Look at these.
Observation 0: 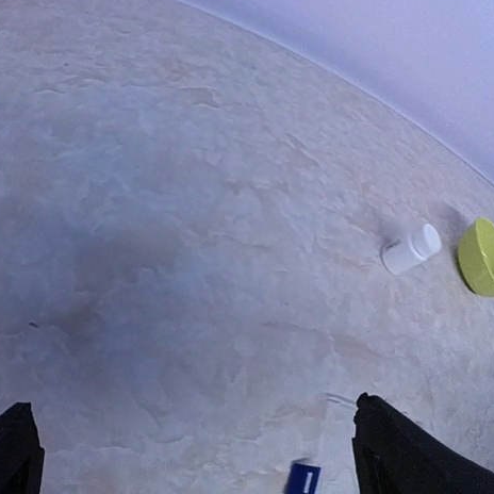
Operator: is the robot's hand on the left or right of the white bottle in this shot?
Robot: left
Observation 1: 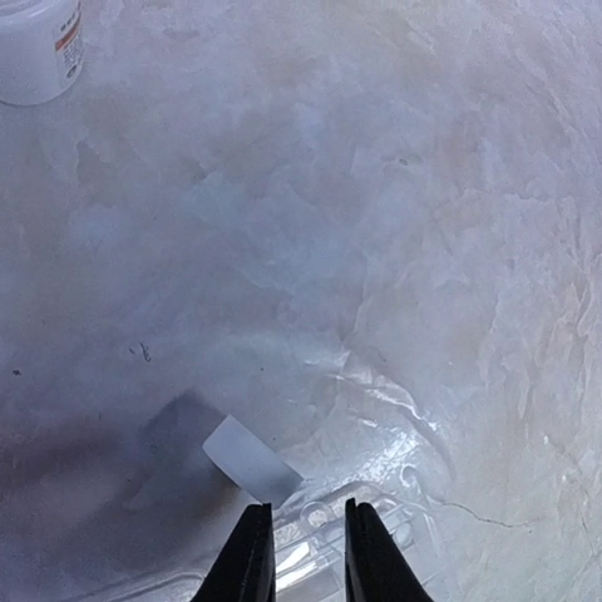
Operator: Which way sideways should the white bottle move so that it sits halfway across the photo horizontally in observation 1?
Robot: right
